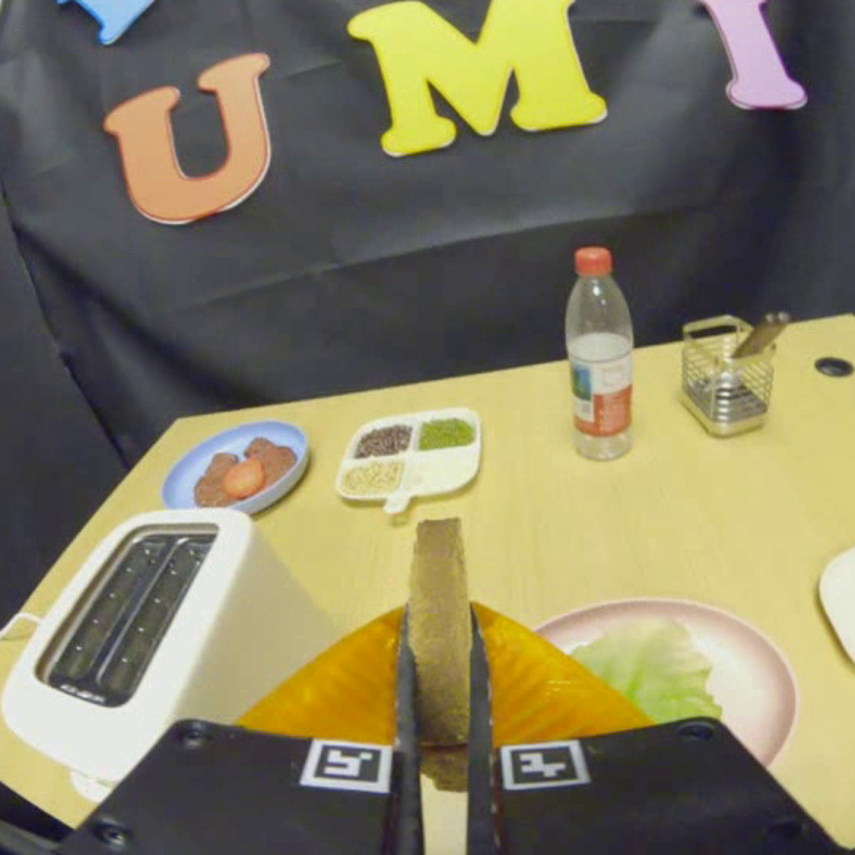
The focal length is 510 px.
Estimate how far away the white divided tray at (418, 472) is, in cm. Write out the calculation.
Physical size ≈ 16.6 cm
Edge pixels: (337, 473), (480, 451)
Size in pixels = √((480 - 337)² + (473 - 451)²) = 145 px
Depth = focal length × physical size / size in pixels = 510 × 16.6 / 145 = 58.4 cm
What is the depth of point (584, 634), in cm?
29.9
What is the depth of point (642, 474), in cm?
47.8
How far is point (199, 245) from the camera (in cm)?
77.8
